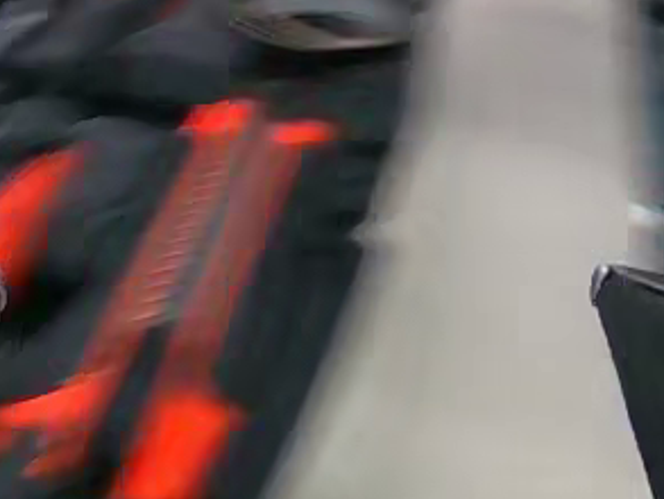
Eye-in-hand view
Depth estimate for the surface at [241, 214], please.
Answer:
190 mm.
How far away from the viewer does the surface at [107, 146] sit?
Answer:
203 mm.
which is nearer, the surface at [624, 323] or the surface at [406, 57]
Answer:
The surface at [624, 323].
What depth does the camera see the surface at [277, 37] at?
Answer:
263 mm.
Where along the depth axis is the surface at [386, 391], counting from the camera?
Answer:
187 mm.
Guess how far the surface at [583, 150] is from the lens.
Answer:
277 mm.
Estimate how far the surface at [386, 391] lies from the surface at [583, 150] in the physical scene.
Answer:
124 mm.
